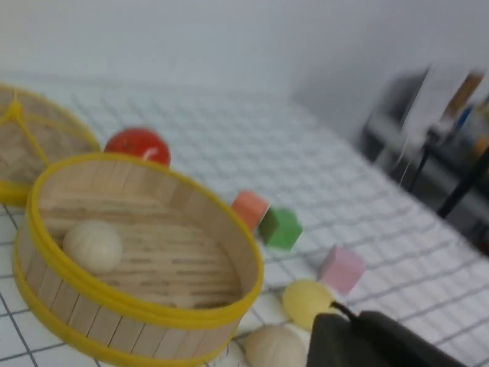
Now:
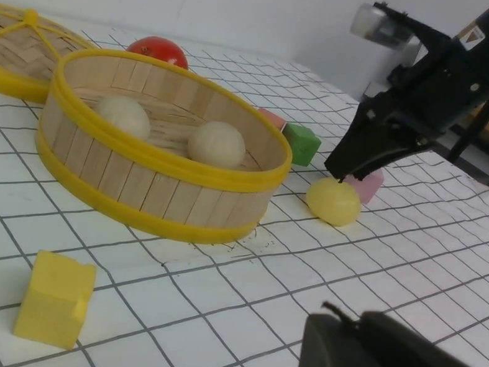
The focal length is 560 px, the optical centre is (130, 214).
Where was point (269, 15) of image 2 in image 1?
[266, 63]
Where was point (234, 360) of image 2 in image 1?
out of view
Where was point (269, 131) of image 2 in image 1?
[244, 239]
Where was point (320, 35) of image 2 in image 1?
[319, 76]
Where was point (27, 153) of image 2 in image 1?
[2, 278]
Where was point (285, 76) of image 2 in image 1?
[280, 126]
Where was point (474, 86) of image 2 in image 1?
moved
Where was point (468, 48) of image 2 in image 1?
moved
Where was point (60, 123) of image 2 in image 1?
[33, 256]
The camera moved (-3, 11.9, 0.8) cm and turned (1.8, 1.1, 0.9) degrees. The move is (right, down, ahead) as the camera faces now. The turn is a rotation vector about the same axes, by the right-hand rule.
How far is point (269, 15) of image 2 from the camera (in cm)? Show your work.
Match in image 1: (266, 63)
Lens distortion: small
With the camera's turn undone = (266, 63) rotated by (-1.8, -1.1, -0.9) degrees = (251, 80)
Parallax in y = 80 - 15 = 65 px
Pixels from centre = 80 - 214 = -134 px
Depth = (focal length * move down - pixels from centre * move ahead) / parallax = (560 * 11.9 - (-134) * 0.8) / 65 = (6664 - (-107.2)) / 65 = 6771.2 / 65 = 104.2 cm
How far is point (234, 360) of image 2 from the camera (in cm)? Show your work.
Match in image 1: out of view, so can't triangulate
Depth by eye: about 34.9 cm
